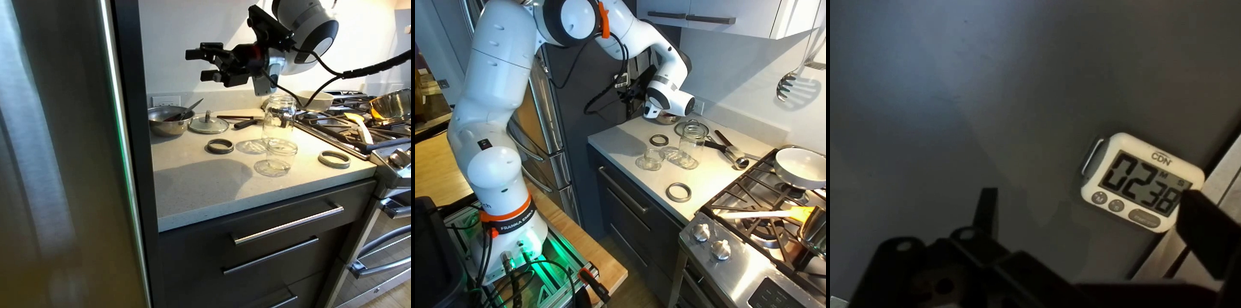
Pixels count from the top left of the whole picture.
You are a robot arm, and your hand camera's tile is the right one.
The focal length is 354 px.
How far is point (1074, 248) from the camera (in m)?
0.324
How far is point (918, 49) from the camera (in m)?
0.277
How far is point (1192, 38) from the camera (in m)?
0.258
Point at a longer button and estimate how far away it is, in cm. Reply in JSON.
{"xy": [1145, 218], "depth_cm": 27.9}
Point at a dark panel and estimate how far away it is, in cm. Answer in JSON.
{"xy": [927, 110], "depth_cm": 29.3}
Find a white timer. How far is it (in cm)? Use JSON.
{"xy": [1140, 182], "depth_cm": 27.0}
